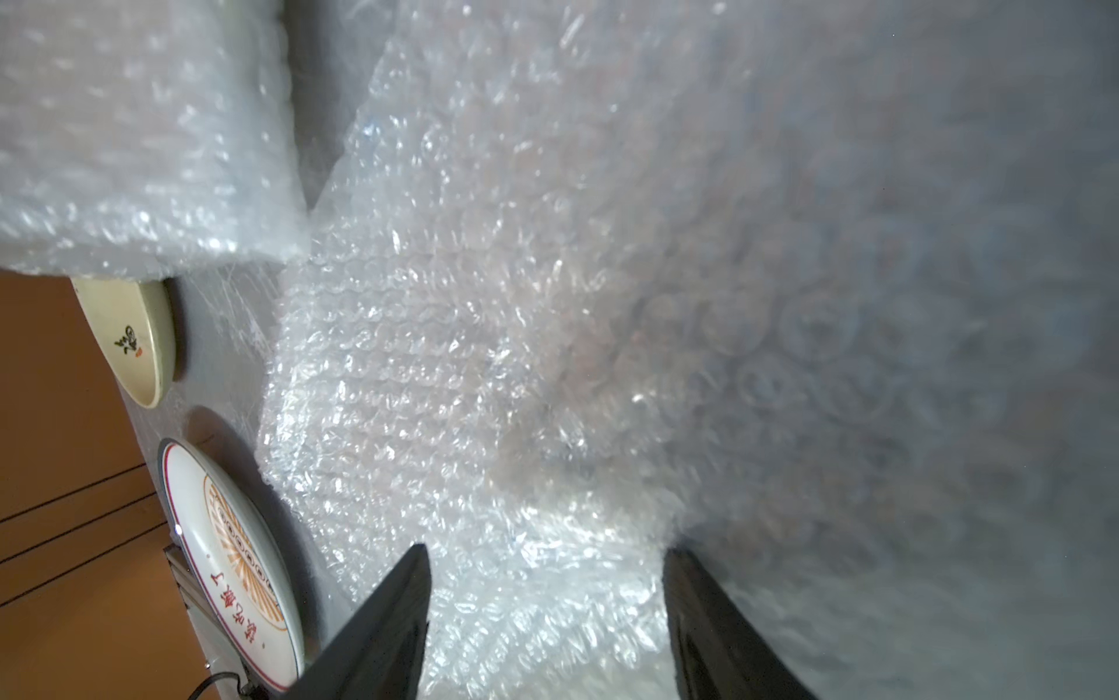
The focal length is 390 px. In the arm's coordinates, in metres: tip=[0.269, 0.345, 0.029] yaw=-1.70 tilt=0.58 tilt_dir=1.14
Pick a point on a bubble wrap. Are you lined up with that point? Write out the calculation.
Bubble wrap: at (701, 290)
Going straight down, the gripper lands at: (583, 522)
Error right in the image ~ 0.024 m
Error up in the image ~ 0.063 m
Image right, in the arm's axes = (cos(yaw), sin(yaw)) = (cos(-1.70), sin(-1.70)) = (-0.129, -0.992)
Image up, in the arm's axes = (-sin(yaw), cos(yaw)) = (0.992, -0.129)
Move = error right * image right + error up * image up = 0.024 * (-0.129, -0.992) + 0.063 * (0.992, -0.129) = (0.059, -0.032) m
Target = tip + move = (0.269, 0.345) + (0.059, -0.032) = (0.328, 0.313) m
Length of the move = sqrt(0.059**2 + (-0.032)**2) = 0.067 m
Lined up (within 0.02 m)? 0.067 >= 0.02, so no
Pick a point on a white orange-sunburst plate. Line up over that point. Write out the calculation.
White orange-sunburst plate: at (223, 533)
Going straight down, the gripper lands at: (583, 522)
Error right in the image ~ -0.296 m
Error up in the image ~ -0.138 m
Image right, in the arm's axes = (cos(yaw), sin(yaw)) = (cos(-1.70), sin(-1.70)) = (-0.129, -0.992)
Image up, in the arm's axes = (-sin(yaw), cos(yaw)) = (0.992, -0.129)
Move = error right * image right + error up * image up = -0.296 * (-0.129, -0.992) + (-0.138) * (0.992, -0.129) = (-0.099, 0.311) m
Target = tip + move = (0.269, 0.345) + (-0.099, 0.311) = (0.170, 0.656) m
Length of the move = sqrt((-0.099)**2 + 0.311**2) = 0.326 m
Lined up before moving (within 0.02 m)? 0.326 >= 0.02, so no
